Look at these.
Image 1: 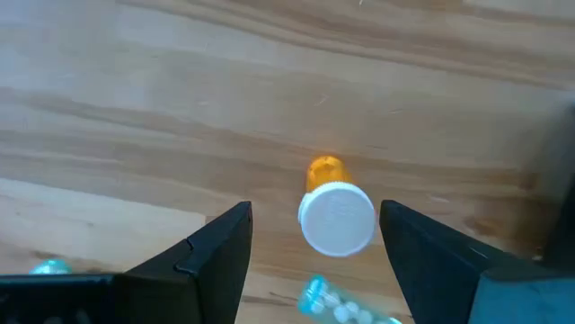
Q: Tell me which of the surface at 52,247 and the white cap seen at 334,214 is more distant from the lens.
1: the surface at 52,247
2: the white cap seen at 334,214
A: 1: the surface at 52,247
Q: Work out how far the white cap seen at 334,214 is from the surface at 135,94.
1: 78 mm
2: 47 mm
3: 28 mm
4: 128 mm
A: 4: 128 mm
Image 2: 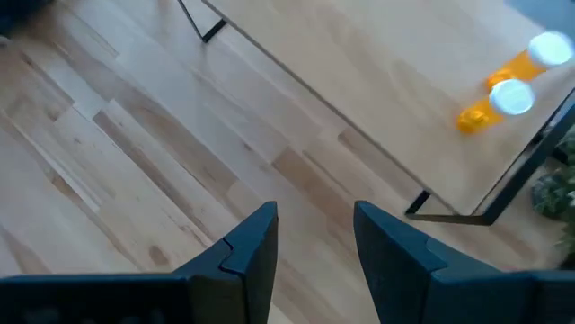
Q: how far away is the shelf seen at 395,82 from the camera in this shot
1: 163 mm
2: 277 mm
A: 2: 277 mm
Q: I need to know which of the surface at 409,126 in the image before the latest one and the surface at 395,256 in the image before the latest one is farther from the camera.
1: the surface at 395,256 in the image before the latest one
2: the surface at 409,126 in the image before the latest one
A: 2: the surface at 409,126 in the image before the latest one
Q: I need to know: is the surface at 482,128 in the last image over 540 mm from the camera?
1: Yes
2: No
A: 2: No
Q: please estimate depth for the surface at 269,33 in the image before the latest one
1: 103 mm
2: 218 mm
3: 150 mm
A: 3: 150 mm
